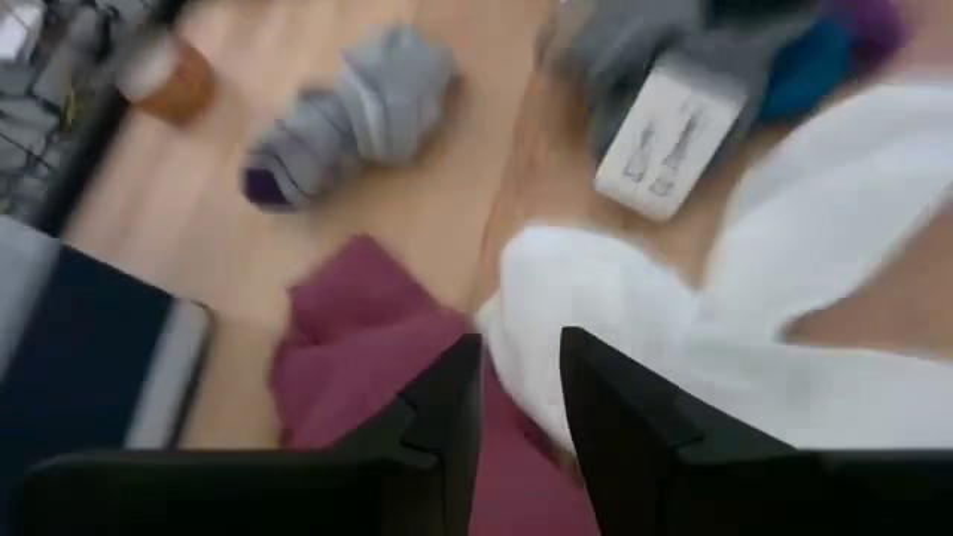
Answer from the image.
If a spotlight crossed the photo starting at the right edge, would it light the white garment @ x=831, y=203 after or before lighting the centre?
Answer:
before
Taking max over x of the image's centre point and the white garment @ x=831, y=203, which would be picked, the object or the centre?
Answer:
the object
